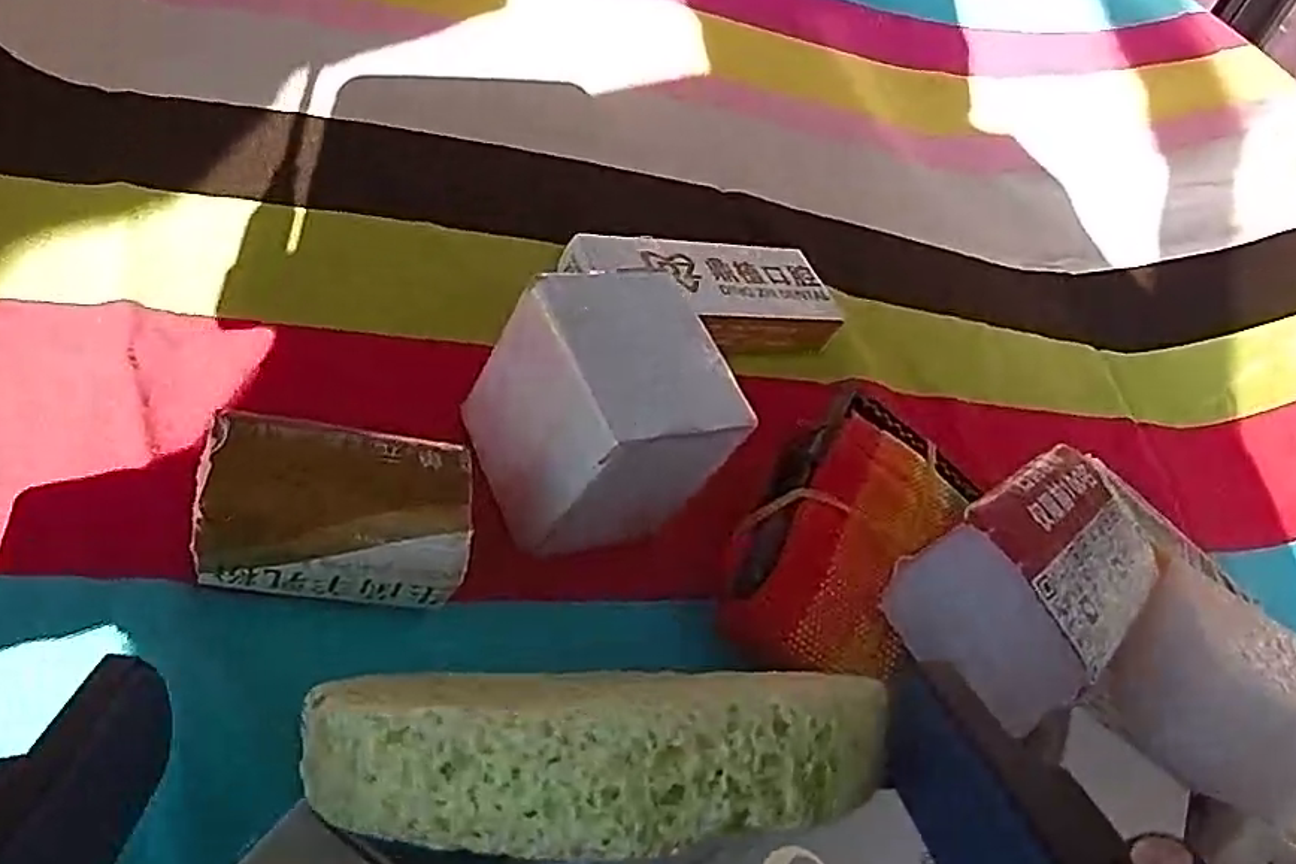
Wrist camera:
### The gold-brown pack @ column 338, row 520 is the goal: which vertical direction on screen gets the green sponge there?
Up

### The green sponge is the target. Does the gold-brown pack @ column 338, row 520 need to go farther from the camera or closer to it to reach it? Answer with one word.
Closer

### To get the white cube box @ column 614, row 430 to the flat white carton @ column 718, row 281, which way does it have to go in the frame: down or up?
Up

